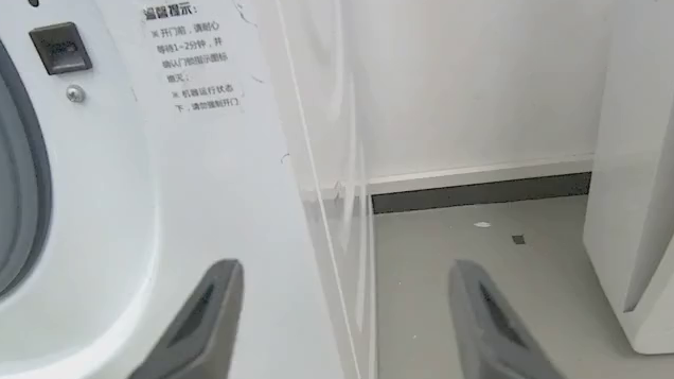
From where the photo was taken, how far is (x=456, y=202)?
879 millimetres

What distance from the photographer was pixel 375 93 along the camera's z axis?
78.2cm

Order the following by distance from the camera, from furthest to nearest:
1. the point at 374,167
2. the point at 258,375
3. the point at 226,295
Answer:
the point at 374,167
the point at 258,375
the point at 226,295

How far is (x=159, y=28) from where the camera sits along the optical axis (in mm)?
223

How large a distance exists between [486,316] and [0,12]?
25.6 centimetres

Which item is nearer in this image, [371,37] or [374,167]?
[371,37]

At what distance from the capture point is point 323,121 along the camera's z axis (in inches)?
15.18

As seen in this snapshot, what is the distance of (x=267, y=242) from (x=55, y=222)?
0.13 meters

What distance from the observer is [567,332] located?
2.087 feet

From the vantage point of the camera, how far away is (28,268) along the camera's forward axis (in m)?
0.34

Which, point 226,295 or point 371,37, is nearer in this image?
point 226,295

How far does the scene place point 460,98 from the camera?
0.77m

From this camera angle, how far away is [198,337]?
8.6 cm

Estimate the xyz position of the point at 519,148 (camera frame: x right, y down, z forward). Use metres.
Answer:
(0.279, -0.063, 0.810)

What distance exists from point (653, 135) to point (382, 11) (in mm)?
376

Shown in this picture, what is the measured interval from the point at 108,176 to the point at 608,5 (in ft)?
2.15

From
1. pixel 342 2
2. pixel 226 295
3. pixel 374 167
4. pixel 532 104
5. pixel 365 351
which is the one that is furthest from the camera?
pixel 374 167

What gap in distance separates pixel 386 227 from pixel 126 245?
59.9cm

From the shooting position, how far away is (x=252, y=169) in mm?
258

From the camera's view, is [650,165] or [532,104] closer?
[650,165]

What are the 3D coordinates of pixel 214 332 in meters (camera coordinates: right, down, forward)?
(-0.021, 0.024, 0.086)

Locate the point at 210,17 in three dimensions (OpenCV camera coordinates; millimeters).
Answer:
(-52, -70, 220)

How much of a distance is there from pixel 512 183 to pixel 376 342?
37.2 centimetres
